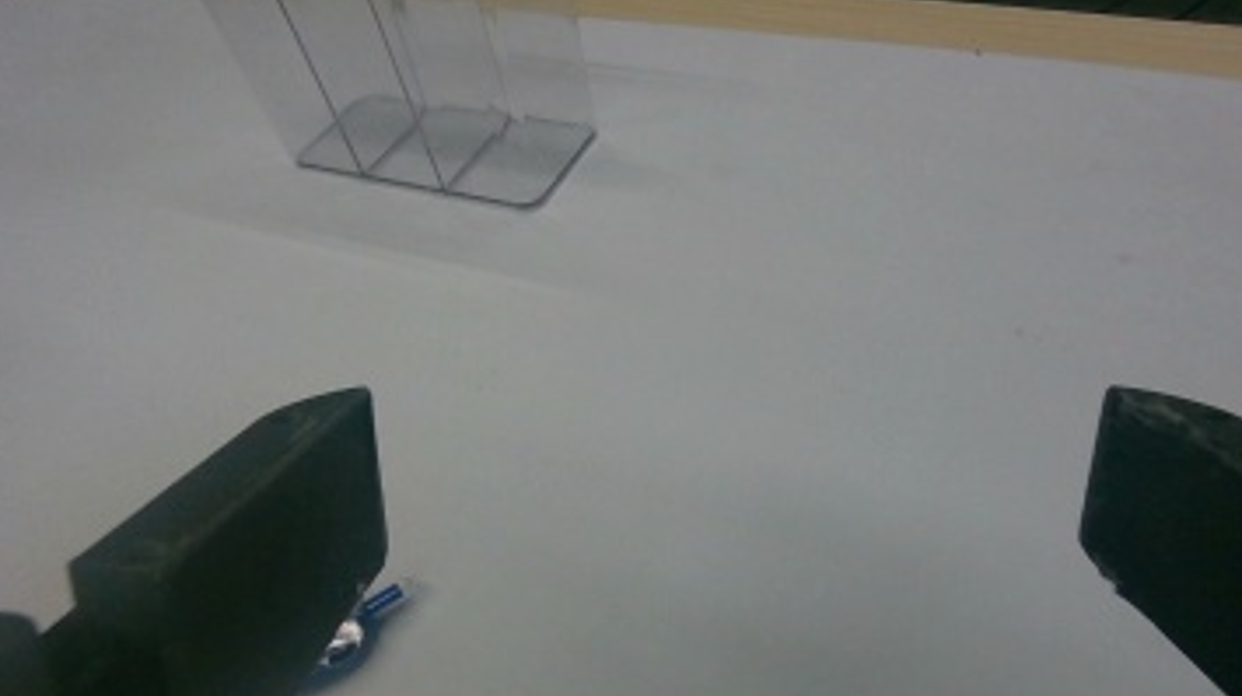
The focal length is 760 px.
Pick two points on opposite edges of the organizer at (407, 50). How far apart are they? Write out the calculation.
Real size ≈ 13.3 cm
Edges: (250, 78), (586, 78)
Apparent size = 586 - 250 = 336 px
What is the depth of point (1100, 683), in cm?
16.9
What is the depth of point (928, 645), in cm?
17.8
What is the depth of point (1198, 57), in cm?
35.5
